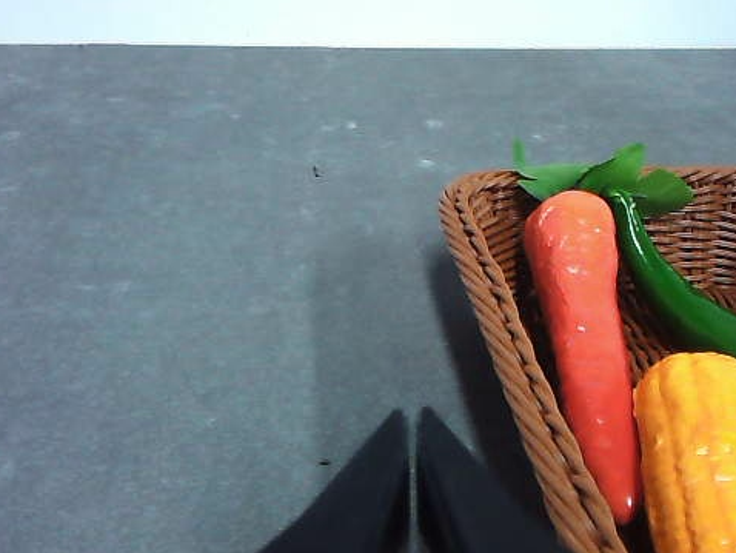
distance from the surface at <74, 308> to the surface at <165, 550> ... 15.2 centimetres
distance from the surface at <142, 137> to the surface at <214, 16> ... 22.9 centimetres
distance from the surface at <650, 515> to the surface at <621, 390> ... 5.3 centimetres
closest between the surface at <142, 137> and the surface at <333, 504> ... The surface at <333, 504>
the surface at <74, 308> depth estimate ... 35.2 centimetres
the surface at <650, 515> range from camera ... 20.7 centimetres
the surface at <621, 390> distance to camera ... 25.0 centimetres
